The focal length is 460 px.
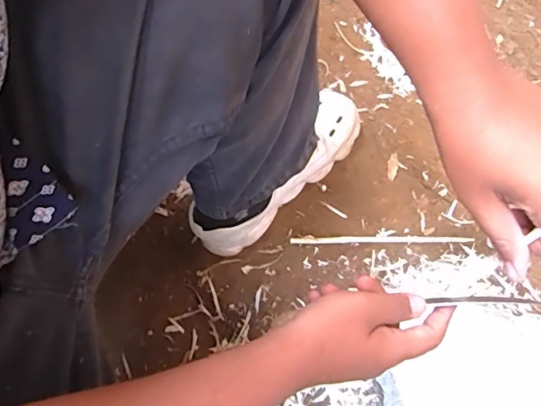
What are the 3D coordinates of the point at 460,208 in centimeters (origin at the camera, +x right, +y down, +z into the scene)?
(29.6, 0.8, 70.1)

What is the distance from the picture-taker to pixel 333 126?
24.78 inches

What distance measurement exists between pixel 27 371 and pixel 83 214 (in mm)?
108

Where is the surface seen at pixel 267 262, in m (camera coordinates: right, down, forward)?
(-0.004, 0.085, 0.667)

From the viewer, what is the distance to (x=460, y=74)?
267 mm

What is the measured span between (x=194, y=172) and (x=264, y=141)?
0.105m

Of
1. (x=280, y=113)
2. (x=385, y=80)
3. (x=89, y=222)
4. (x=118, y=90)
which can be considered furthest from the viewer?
(x=385, y=80)

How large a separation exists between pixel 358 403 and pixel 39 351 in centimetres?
39.7

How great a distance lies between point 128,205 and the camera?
37.1cm

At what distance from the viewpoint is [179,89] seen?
0.318 meters

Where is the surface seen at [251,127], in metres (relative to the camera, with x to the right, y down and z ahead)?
(-0.016, -0.068, 0.416)

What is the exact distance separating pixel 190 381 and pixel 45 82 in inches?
8.44

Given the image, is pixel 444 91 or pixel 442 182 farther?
pixel 442 182

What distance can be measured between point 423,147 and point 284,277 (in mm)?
293

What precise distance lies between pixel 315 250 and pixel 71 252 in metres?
0.370

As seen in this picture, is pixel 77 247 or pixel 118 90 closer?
pixel 118 90

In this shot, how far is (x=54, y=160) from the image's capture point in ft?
1.079

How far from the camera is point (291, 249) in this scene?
0.659 metres

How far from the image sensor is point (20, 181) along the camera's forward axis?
1.015ft

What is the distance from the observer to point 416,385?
20.22 inches

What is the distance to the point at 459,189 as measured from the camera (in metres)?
0.301

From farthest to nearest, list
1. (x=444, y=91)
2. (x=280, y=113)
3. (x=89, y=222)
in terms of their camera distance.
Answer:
(x=280, y=113) → (x=89, y=222) → (x=444, y=91)
